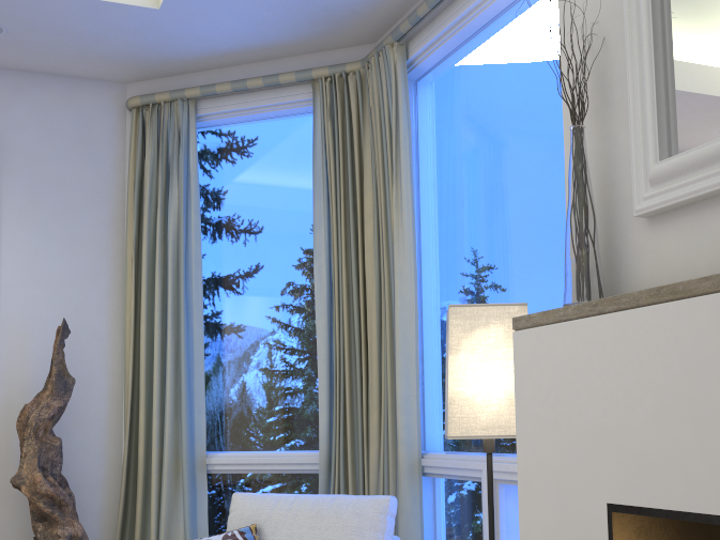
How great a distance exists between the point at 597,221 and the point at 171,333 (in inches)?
102

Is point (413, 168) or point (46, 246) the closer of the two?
point (413, 168)

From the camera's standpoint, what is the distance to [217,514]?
156 inches

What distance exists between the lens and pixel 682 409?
1432 mm

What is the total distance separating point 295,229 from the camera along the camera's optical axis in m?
4.08

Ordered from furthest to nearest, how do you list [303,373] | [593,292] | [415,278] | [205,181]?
[205,181]
[303,373]
[415,278]
[593,292]

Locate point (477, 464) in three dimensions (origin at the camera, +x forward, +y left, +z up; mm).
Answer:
(3004, -378, -625)

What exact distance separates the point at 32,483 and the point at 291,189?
1.60 m

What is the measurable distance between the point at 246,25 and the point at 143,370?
1.50m

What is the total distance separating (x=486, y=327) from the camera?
2.23m

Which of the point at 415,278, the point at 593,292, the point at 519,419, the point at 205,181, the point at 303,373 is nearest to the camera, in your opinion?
the point at 593,292

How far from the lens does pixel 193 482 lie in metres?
3.94

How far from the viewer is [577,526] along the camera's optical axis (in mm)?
1666

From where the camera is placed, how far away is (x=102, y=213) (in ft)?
14.1

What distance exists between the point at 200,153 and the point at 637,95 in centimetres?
289

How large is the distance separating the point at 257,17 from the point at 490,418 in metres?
2.16

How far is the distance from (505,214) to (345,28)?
1219 mm

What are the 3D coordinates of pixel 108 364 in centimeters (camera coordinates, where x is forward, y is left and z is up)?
(419, 111, -42)

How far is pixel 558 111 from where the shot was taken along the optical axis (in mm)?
2815

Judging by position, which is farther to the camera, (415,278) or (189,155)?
(189,155)

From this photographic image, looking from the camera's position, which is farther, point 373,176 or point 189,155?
point 189,155

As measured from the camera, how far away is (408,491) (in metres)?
3.37

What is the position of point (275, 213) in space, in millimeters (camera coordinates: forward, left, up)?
(4129, 364, 243)
